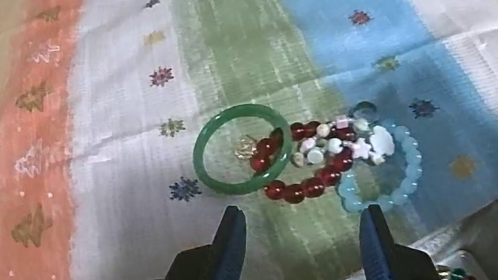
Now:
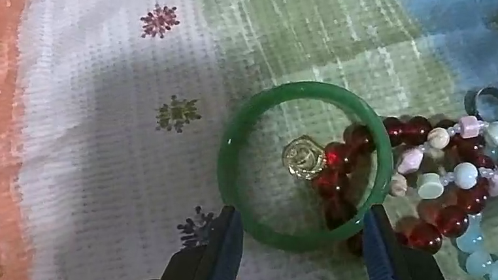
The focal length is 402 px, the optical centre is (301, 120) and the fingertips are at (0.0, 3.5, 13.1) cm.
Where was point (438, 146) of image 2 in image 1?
[322, 134]
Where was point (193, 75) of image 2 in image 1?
[181, 107]
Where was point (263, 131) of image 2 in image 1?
[221, 135]
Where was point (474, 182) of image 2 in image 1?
[340, 149]
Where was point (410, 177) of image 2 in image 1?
[306, 153]
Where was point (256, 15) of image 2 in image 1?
[220, 72]
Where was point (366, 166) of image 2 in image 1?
[280, 149]
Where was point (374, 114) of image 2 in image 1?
[286, 122]
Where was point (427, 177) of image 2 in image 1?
[312, 149]
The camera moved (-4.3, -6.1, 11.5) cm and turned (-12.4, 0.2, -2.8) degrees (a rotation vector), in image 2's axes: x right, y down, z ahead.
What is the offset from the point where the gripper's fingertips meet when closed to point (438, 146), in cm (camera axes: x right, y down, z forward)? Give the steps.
In image 1: (322, 134)
Lens distortion: small
With the camera's turn undone = (322, 134) rotated by (12.4, -0.2, 2.8) degrees = (322, 47)
Parallax in x = 322 - 438 = -116 px
Pixels from centre = 322 - 301 = 21 px
Depth = (focal length × move right - pixels from centre × move ahead) / parallax = (402 × (-4.3) - 21 × 11.5) / (-116) = (-1728.6 - 241.5) / (-116) = -1970.1 / (-116) = 17.0 cm
Right of the camera ≈ 6.0 cm
Down from the camera ≈ 1.1 cm
Offset = (right, down, depth) - fingertips = (6.0, 1.1, 17.0) - (0.0, 3.5, 13.1) = (6.0, -2.4, 3.9) cm
Between the fingers? no
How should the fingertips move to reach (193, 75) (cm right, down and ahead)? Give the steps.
In image 1: (181, 107)
Lens distortion: small
With the camera's turn undone = (181, 107) rotated by (12.4, -0.2, 2.8) degrees = (178, 12)
Parallax in y = 12 - 75 = -63 px
Pixels from centre = 12 - 120 = -108 px
Depth = (focal length × move down - pixels from centre × move ahead) / parallax = (402 × (-6.1) - (-108) × 11.5) / (-63) = (-2452.2 - (-1242)) / (-63) = -1210.2 / (-63) = 19.2 cm
Right of the camera ≈ -5.3 cm
Down from the camera ≈ -2.2 cm
Offset = (right, down, depth) - fingertips = (-5.3, -2.2, 19.2) - (0.0, 3.5, 13.1) = (-5.3, -5.7, 6.1) cm
Between the fingers? no
